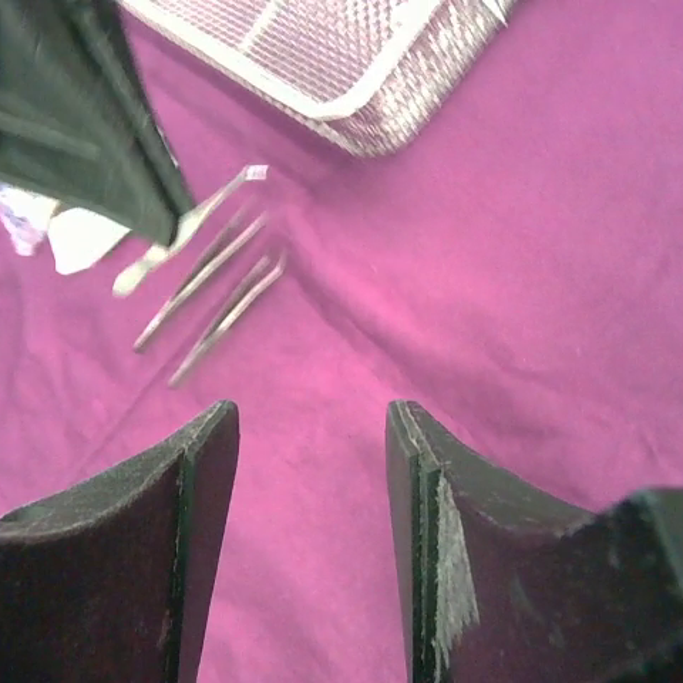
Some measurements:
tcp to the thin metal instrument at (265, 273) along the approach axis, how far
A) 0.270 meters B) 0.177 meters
B)
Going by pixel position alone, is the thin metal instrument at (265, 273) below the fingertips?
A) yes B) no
B)
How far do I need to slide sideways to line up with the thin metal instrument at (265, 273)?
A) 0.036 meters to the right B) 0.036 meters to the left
B)
